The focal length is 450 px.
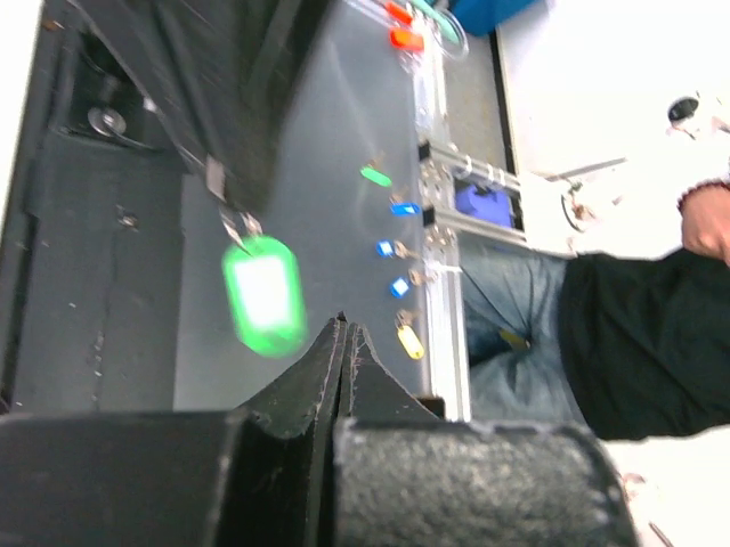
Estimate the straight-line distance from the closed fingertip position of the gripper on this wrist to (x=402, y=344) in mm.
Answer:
509

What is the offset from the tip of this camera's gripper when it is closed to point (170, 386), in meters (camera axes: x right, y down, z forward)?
(-0.188, 0.091, 0.298)

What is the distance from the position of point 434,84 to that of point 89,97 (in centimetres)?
56.4

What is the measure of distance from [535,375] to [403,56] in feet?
2.217

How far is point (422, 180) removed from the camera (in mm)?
748

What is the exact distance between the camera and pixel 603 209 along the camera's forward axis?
83.4 cm

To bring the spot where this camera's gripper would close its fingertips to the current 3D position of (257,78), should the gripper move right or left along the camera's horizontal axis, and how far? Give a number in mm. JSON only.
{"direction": "left", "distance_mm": 23}

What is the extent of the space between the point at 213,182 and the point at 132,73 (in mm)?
34

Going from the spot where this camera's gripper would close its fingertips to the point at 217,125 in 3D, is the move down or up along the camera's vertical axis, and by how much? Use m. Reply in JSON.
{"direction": "up", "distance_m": 0.056}

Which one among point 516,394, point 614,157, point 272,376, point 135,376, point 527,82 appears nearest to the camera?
point 135,376

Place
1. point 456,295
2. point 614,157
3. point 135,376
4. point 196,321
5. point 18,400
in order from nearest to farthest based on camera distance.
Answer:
point 18,400
point 135,376
point 196,321
point 456,295
point 614,157

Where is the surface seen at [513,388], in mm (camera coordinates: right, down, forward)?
(319, 230, 942)

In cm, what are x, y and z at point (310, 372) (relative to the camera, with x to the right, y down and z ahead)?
(-1.1, 2.0, 9.8)

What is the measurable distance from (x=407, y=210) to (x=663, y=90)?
1796 mm

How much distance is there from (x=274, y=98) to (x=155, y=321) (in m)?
0.381

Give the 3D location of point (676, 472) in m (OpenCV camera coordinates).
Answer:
(0.987, 0.608, 1.392)

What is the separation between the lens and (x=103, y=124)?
1.475 feet

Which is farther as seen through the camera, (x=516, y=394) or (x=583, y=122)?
(x=583, y=122)

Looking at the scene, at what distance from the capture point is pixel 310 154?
616 millimetres

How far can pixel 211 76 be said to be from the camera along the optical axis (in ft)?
0.332

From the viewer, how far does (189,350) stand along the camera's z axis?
18.40 inches

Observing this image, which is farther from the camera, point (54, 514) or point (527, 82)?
point (527, 82)

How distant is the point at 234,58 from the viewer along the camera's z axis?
0.100 m

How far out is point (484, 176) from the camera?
812 mm

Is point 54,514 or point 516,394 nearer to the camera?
point 54,514

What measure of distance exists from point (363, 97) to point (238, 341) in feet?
1.413

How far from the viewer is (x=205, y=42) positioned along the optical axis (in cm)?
9.5
